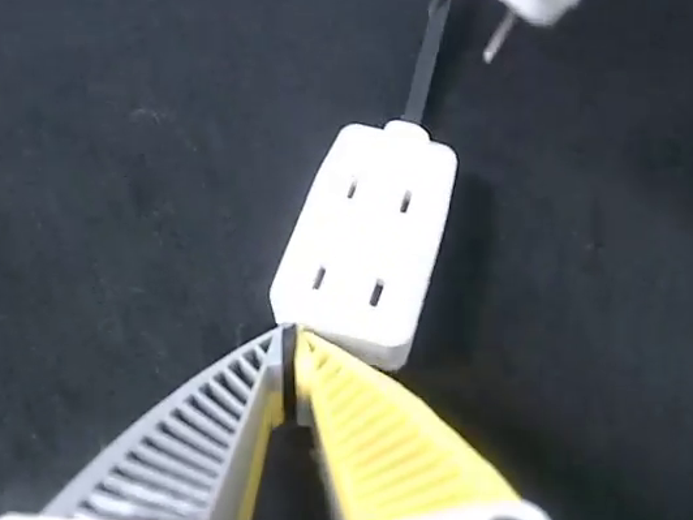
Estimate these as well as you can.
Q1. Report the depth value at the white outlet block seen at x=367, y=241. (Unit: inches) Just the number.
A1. 5

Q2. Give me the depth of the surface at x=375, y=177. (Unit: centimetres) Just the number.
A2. 14

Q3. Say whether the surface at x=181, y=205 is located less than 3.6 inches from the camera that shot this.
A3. no

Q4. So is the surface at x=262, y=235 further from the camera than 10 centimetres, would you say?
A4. yes

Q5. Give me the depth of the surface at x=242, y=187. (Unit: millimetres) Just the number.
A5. 159

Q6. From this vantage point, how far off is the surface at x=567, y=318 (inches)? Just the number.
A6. 6

